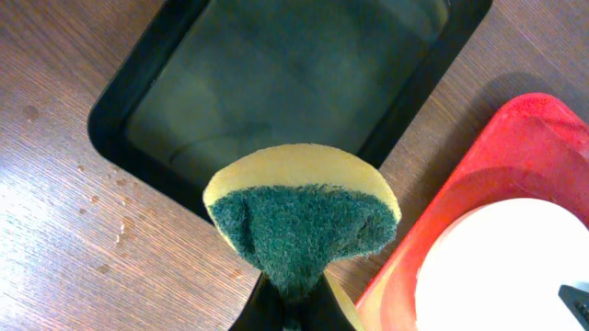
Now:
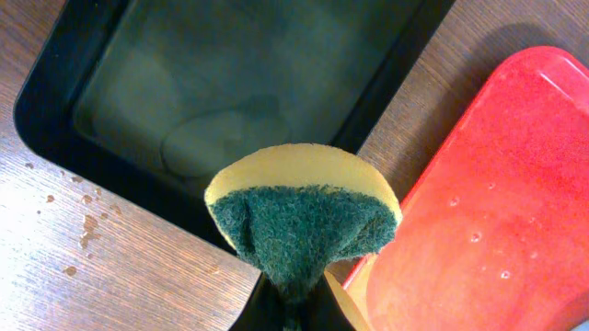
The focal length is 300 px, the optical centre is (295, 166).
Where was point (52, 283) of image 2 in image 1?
[85, 280]
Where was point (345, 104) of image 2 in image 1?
[365, 130]
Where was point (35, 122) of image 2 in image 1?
[99, 129]
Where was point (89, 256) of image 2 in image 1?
[123, 255]
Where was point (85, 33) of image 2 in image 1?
[149, 56]
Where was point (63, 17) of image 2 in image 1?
[139, 43]
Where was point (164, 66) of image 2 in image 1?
[210, 88]
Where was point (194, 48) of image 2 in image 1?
[237, 74]
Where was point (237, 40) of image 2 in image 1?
[275, 70]
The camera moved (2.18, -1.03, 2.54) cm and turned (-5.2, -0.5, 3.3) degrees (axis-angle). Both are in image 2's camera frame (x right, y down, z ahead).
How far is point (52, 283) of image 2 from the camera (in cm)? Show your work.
Match in image 1: (85, 280)
Lens distortion: small
With the camera's turn undone = (85, 280) rotated by (5.2, 0.5, -3.3) degrees = (101, 260)
Disparity in x = 101 − 52 = 49 px
Pixels from centre = 101 − 295 = -194 px
Depth = (focal length × move right − pixels from centre × move ahead) / disparity = (300 × 2.18 − (-194) × 2.54) / 49 = (654 − (-492.76)) / 49 = 1146.76 / 49 = 23.4 cm
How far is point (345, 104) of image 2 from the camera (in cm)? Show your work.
Match in image 1: (365, 130)
Lens distortion: small
With the camera's turn undone = (365, 130) rotated by (5.2, 0.5, -3.3) degrees = (366, 98)
Disparity in x = 366 − 345 = 21 px
Pixels from centre = 366 − 295 = 71 px
Depth = (focal length × move right − pixels from centre × move ahead) / disparity = (300 × 2.18 − 71 × 2.54) / 21 = (654 − 180.34) / 21 = 473.66 / 21 = 22.6 cm
